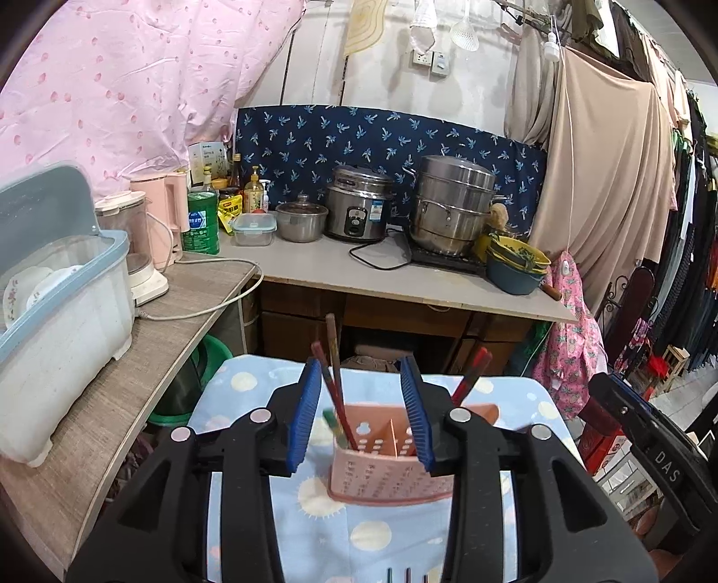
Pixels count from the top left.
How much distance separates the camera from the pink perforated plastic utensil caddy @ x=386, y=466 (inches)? 8.8 in
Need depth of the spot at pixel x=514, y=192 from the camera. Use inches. 40.9 in
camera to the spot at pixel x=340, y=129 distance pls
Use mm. 1025 mm
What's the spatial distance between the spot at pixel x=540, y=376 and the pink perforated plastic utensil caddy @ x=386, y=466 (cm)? 98.5 cm
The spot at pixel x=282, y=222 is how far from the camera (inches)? 35.8 in
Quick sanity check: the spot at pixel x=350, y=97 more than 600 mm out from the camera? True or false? True
